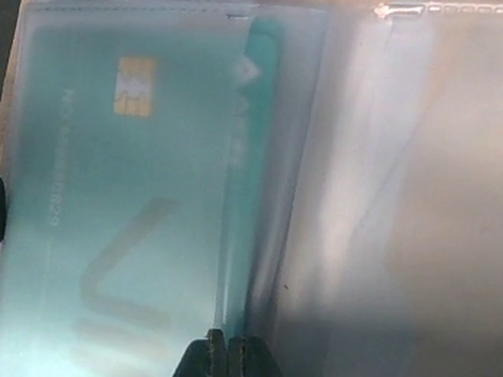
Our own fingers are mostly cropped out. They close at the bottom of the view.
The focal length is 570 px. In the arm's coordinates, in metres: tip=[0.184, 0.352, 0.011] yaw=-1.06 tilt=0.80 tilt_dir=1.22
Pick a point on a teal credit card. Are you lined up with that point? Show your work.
Teal credit card: pixel (136, 164)
Where the gripper would land, going straight down: (241, 365)
Offset right in the image ≈ -0.015 m
Offset up in the image ≈ 0.036 m
Image right, in the arm's axes = (cos(yaw), sin(yaw)) = (cos(-1.06), sin(-1.06)) = (0.489, -0.872)
Image up, in the arm's axes = (-sin(yaw), cos(yaw)) = (0.872, 0.489)
Move = offset right · image right + offset up · image up = -0.015 · (0.489, -0.872) + 0.036 · (0.872, 0.489) = (0.024, 0.031) m
Goal = tip + move = (0.184, 0.352) + (0.024, 0.031) = (0.208, 0.383) m
Length of the move = √(0.024² + 0.031²) = 0.039 m
Lined up (within 0.02 m)? 0.039 ≥ 0.02, so no
